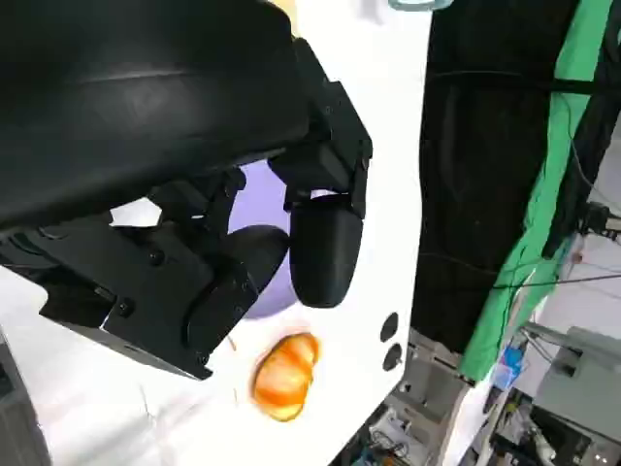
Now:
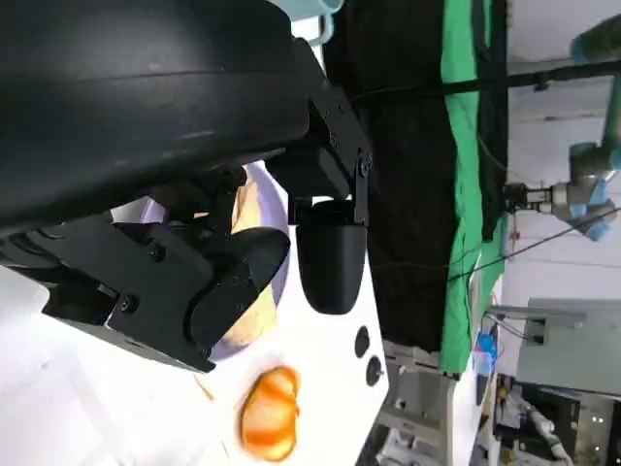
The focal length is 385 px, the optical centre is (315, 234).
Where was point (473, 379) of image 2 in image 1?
[487, 388]
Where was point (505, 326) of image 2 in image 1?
[536, 346]
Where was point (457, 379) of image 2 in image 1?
[472, 385]
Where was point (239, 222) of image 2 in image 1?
hidden
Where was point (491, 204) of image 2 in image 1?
[563, 220]
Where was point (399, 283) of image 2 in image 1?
[440, 277]
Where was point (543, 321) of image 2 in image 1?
[580, 354]
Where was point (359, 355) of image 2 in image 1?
[383, 339]
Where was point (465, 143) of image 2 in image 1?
[557, 149]
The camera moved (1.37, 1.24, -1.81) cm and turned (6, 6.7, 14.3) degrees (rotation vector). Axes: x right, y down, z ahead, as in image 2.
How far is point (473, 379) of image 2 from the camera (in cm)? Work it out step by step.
In image 1: (487, 388)
Lens distortion: small
Corrected for the turn = (487, 388) rotated by (-6, -6.7, -14.3) degrees = (478, 385)
Disparity in y = 385 - 379 = 6 px, too small to triangulate
Depth ~ 129.1 cm
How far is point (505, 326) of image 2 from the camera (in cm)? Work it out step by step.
In image 1: (536, 346)
Lens distortion: small
Corrected for the turn = (536, 346) rotated by (-6, -6.7, -14.3) degrees = (510, 331)
Disparity in x = 510 - 505 = 5 px, too small to triangulate
Depth ~ 138.2 cm
